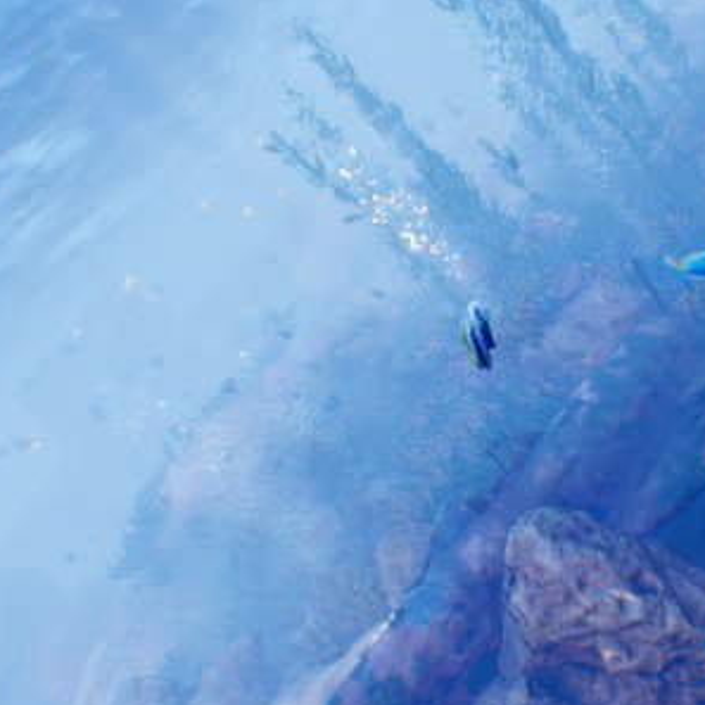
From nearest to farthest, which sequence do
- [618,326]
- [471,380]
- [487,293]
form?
[618,326] → [471,380] → [487,293]

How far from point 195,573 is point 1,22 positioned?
14244 millimetres

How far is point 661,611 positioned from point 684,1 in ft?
113

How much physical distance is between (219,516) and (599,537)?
17.8 metres

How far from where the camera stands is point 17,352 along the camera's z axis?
179 ft

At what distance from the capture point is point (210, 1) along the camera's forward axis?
27.7 metres

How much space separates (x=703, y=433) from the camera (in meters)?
8.03

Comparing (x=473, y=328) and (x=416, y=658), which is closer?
(x=473, y=328)

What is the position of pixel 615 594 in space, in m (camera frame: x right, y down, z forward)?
(2.40, 2.20, 6.47)

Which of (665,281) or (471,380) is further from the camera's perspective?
(471,380)

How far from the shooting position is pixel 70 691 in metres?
26.7

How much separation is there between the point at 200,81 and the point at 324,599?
88.0 feet

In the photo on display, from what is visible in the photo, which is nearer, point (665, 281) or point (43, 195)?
point (665, 281)

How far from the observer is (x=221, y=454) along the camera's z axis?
24.6 meters

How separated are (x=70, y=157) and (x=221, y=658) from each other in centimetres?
2016

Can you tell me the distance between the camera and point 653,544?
24.0 feet

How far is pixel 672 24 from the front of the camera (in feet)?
81.4

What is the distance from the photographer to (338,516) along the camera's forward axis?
59.9ft

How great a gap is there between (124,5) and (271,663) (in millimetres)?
17389

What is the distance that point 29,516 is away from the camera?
160 ft

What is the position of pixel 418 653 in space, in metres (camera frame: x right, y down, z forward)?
(0.79, 3.36, 8.35)

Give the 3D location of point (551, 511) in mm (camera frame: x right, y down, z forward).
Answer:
(2044, 1615, 7374)

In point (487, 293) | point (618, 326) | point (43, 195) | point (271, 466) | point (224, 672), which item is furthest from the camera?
point (43, 195)
